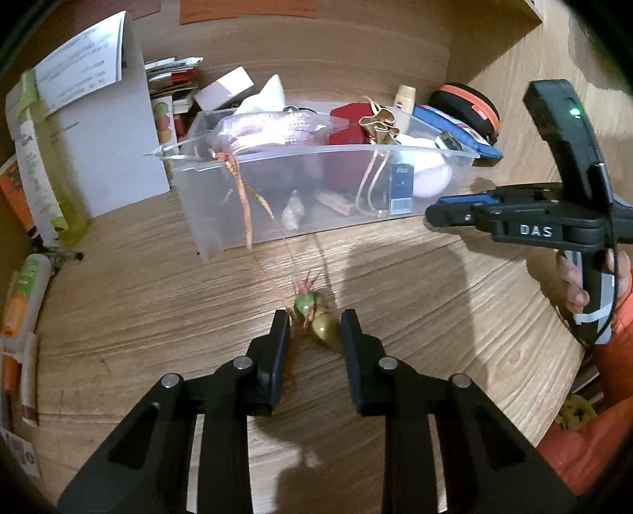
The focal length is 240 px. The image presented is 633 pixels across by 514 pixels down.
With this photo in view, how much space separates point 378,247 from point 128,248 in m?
0.223

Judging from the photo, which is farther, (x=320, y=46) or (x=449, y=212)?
(x=320, y=46)

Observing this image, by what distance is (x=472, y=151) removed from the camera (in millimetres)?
190

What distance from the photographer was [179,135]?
0.221m

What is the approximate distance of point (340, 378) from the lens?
11.9 centimetres

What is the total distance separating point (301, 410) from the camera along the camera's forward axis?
0.347 ft

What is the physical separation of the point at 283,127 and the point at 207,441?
0.493 feet

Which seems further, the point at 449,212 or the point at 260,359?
the point at 449,212

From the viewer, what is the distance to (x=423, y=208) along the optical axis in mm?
219

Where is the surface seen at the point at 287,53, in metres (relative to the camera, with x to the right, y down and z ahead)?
(-0.044, -0.312, 0.276)

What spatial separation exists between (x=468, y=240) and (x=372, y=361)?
0.613 ft

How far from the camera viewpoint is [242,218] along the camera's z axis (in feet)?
0.524

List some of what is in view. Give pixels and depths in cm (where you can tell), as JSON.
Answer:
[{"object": "clear plastic bin", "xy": [316, 189]}, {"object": "pink bag", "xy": [269, 126], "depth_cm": 12.7}, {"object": "wooden desk", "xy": [435, 316], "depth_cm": 14.7}]

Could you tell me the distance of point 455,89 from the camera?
0.324 metres

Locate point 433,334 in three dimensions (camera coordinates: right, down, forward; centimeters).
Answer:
(7.5, 5.1, 13.8)

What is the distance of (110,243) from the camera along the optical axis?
0.579 feet

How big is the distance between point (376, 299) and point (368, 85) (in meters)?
0.403

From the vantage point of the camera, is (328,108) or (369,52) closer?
(328,108)
